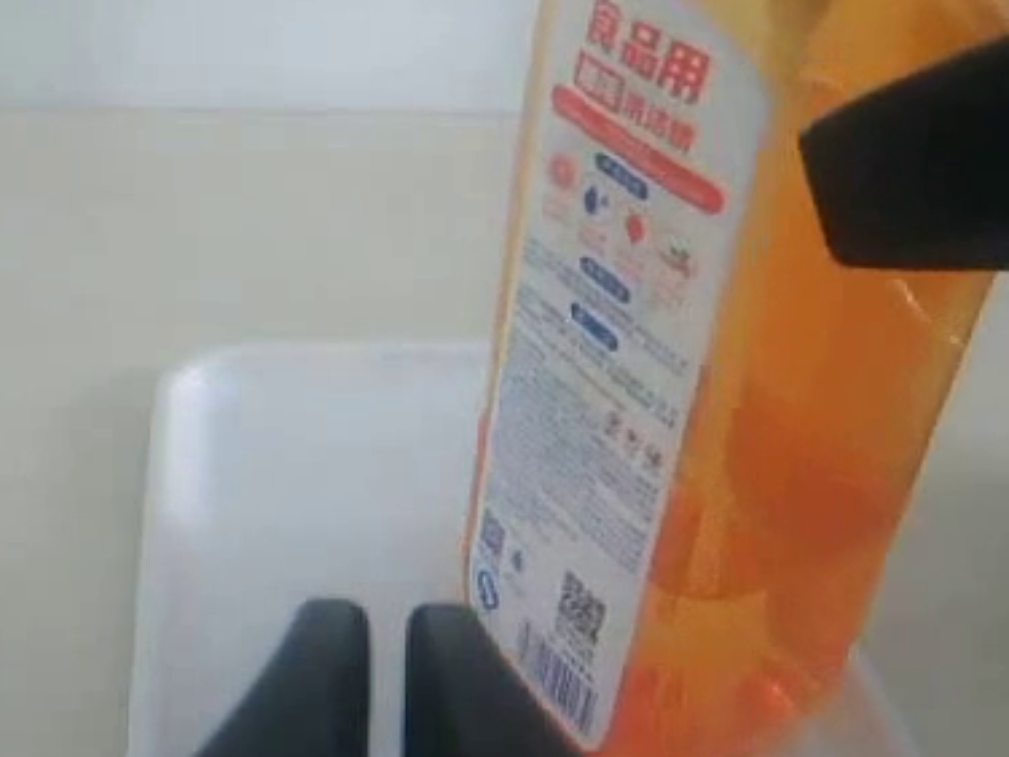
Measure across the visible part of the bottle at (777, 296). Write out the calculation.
Actual size ≈ 9.3 cm
Edge pixels: (506, 259), (972, 323)
Apparent size = sqrt((972 - 506)^2 + (323 - 259)^2) = 470 px
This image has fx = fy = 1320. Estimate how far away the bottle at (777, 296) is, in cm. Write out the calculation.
Distance from the camera = focal length * actual size / apparent size = 1320 * 9.3 / 470 = 26.1 cm
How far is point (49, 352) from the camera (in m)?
0.499
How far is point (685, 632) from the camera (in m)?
0.293
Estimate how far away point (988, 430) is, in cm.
49.0
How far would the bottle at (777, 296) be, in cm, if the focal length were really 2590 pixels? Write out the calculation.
Distance from the camera = focal length * actual size / apparent size = 2590 * 9.3 / 470 = 51.2 cm
